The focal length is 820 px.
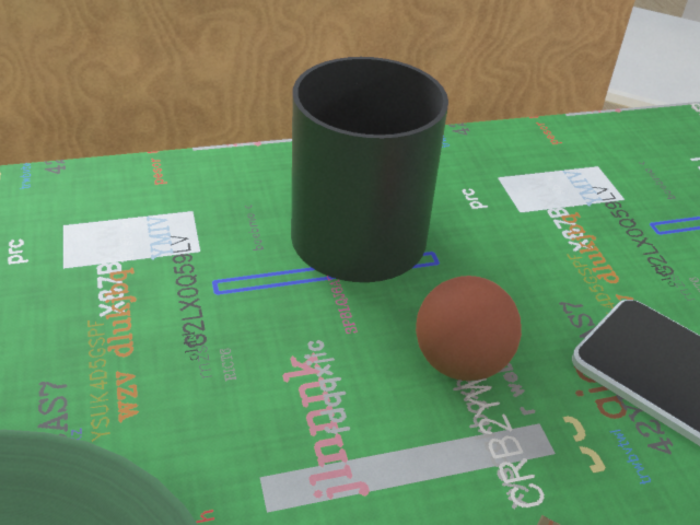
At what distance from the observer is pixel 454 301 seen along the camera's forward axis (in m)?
0.423

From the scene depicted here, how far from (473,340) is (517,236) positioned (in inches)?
6.09

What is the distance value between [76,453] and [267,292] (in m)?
0.155

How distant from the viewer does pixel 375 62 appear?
0.503m

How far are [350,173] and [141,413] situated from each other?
170 mm

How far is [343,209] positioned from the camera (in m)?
0.472

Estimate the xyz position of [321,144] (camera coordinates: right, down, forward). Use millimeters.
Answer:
(-16, -65, 451)

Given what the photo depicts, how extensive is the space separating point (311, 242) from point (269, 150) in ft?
0.436

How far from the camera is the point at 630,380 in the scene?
1.476 feet

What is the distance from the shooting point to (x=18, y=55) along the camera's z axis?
71.7 centimetres

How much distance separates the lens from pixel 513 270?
52.4cm

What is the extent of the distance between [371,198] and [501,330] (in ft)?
0.352

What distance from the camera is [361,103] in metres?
0.522

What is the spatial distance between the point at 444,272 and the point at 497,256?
41 millimetres

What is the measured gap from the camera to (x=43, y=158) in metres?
0.790

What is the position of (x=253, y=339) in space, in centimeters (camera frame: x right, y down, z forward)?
(-5.5, 4.4, 46.8)

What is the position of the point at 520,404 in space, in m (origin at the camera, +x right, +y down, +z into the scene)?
(0.093, 0.077, 0.444)

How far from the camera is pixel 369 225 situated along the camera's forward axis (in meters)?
0.478
